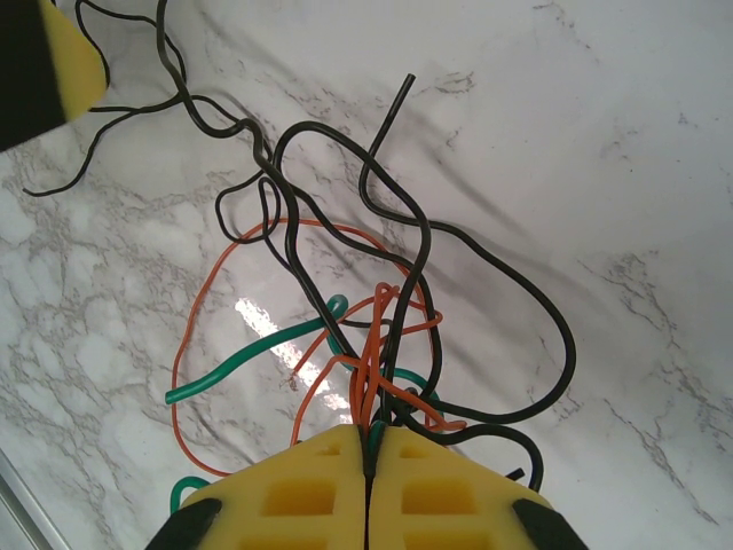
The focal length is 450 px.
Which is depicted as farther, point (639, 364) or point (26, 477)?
point (26, 477)

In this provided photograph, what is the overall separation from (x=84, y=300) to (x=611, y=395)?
226mm

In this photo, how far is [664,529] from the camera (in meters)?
0.142

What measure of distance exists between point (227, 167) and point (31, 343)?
14.0 centimetres

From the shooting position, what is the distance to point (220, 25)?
18.9cm

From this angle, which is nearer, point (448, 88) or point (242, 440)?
point (448, 88)

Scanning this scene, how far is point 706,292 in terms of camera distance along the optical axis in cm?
13.8

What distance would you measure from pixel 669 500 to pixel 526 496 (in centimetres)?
11.2

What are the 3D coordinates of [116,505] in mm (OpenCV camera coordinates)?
(-117, 106, 210)

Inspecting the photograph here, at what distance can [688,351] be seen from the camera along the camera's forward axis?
0.458 feet

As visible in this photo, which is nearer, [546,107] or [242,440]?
[546,107]

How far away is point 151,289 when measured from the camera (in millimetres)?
202

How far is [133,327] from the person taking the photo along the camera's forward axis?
205 millimetres

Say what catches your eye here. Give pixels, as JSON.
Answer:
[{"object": "green wire", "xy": [239, 356]}, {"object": "orange wire", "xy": [370, 364]}]

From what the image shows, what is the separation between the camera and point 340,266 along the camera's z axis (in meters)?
0.174

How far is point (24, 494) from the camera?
227 mm

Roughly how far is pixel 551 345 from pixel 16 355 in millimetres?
253

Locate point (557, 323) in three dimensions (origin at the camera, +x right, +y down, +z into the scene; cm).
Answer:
(6.4, 1.5, 15.0)
